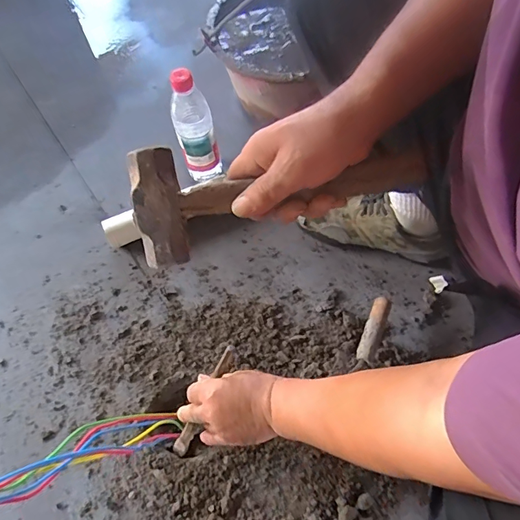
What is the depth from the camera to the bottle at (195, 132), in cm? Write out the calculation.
Edges: (179, 67), (207, 180)
Actual size across the view ≈ 19.6 cm
Size in the image = √((207 - 179)² + (180 - 67)²) = 116 px
Focal length ≈ 440 px
Distance = focal length · actual size / size in the image = 440 · 19.6 / 116 = 74.3 cm
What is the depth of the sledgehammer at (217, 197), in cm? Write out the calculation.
Edges: (128, 173), (424, 173)
Actual size across the view ≈ 26.7 cm
Size in the image = 424 - 128 = 296 px
Distance = focal length · actual size / size in the image = 440 · 26.7 / 296 = 39.7 cm
